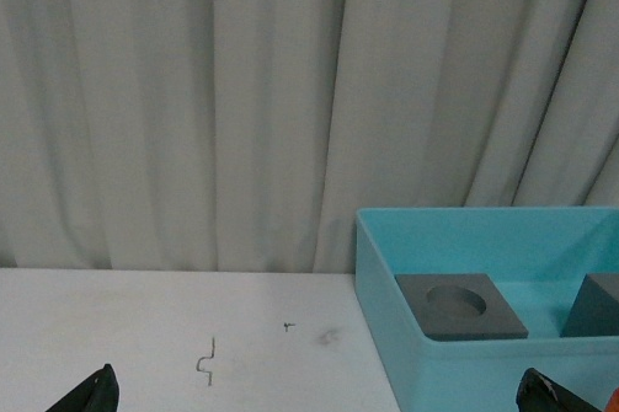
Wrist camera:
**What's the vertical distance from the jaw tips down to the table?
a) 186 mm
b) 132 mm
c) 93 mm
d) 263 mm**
d

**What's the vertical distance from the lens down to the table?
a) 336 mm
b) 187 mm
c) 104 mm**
a

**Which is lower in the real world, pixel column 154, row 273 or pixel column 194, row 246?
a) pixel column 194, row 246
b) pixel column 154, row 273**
b

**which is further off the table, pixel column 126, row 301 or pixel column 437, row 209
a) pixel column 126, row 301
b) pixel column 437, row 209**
b

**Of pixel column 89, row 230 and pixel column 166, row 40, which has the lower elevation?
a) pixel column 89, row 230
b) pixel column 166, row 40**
a

